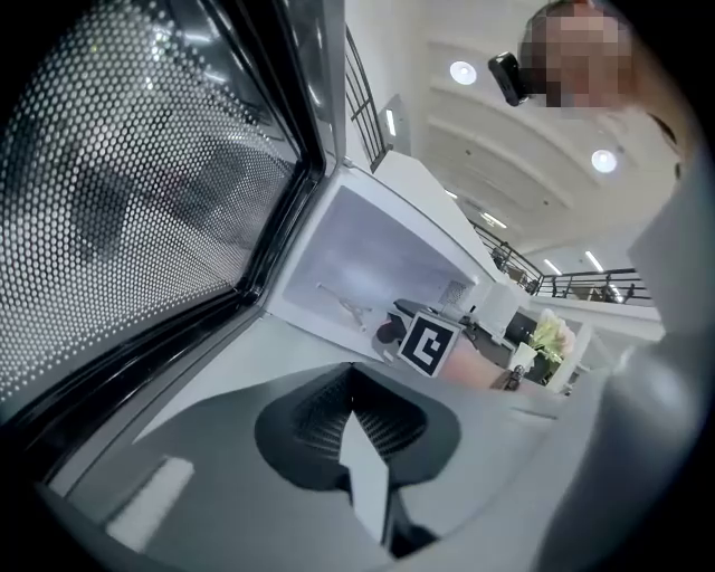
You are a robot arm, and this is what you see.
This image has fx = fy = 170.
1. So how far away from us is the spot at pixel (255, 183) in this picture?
9.7 centimetres
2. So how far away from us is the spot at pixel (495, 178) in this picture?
319.8 centimetres
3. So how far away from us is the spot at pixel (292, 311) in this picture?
23.8 centimetres
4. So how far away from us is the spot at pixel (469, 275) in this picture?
25.8 centimetres
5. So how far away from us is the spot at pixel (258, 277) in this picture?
16.9 centimetres
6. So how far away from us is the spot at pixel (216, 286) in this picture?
11.6 centimetres
